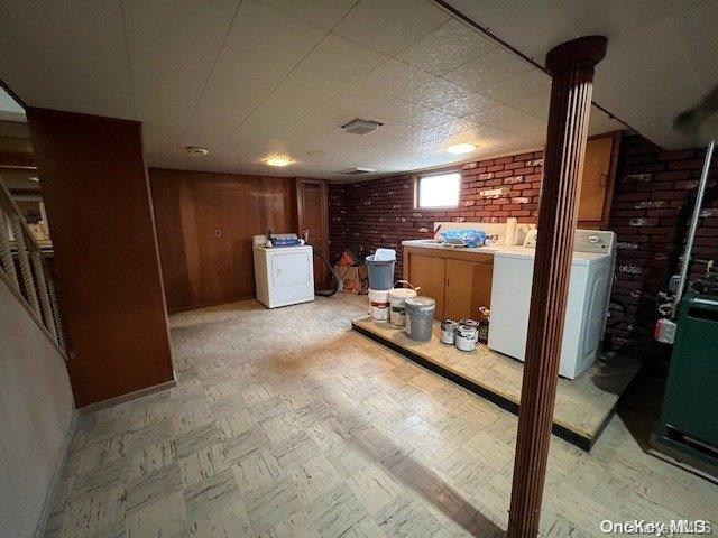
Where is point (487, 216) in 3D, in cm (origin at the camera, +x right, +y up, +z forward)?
(163, 66, 363)

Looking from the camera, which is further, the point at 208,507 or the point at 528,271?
the point at 528,271

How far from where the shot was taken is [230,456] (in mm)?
1733

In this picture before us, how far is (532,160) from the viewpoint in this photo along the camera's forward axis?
3.16m

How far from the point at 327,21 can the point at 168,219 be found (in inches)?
168

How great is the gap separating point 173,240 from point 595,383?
5336 millimetres

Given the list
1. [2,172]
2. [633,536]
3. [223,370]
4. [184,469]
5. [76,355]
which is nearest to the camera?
[633,536]

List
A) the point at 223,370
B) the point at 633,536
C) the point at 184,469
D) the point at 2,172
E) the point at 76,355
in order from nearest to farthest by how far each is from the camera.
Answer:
the point at 633,536 → the point at 184,469 → the point at 76,355 → the point at 223,370 → the point at 2,172

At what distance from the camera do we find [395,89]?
5.40 ft

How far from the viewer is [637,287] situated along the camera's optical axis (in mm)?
2586

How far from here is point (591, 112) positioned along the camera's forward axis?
200 cm

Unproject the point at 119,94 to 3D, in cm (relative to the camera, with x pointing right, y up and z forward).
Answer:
(-140, 102, 167)

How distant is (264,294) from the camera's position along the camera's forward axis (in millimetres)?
4773

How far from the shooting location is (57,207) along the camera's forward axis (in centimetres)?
192

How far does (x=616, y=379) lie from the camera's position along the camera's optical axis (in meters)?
2.27

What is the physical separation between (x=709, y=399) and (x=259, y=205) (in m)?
5.40

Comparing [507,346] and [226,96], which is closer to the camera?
[226,96]

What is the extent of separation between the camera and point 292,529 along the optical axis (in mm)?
1319

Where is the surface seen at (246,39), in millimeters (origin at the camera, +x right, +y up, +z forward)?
(-466, 947, 1179)

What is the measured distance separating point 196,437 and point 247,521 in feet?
2.51

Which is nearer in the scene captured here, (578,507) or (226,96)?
(578,507)

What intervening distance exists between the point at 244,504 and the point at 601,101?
291 centimetres

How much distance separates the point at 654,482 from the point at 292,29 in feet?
9.20
